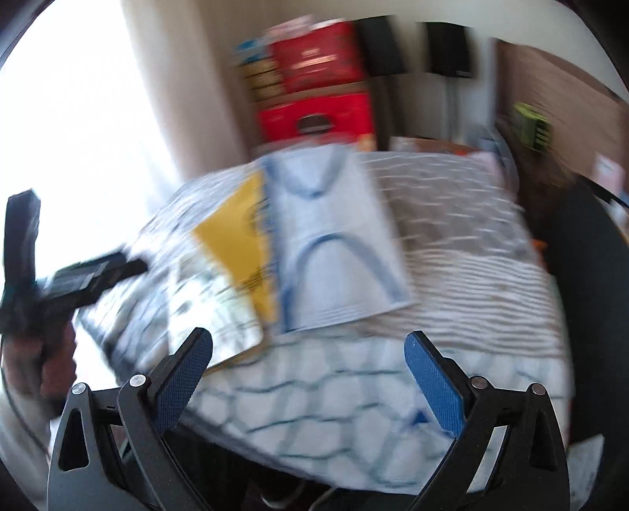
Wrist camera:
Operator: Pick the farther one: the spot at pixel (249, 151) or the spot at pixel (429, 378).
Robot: the spot at pixel (249, 151)
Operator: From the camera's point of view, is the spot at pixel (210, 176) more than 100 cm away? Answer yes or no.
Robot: no
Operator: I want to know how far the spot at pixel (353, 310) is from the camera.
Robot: 16.2 cm
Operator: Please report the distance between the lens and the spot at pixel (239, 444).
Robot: 11.4 cm
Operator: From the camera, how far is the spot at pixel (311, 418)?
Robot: 12.0 cm
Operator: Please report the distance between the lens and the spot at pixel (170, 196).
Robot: 57.2 cm
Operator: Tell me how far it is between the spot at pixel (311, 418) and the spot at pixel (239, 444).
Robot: 5.0 cm
